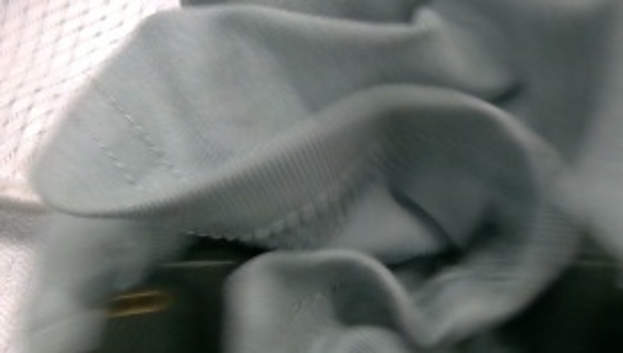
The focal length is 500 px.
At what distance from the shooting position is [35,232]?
0.097m

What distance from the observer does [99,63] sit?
0.481ft

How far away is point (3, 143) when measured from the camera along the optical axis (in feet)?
0.436

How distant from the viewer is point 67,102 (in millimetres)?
140

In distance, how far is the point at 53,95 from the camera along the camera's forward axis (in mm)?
141

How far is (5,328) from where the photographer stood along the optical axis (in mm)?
87

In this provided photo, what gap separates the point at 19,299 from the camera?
0.293 ft
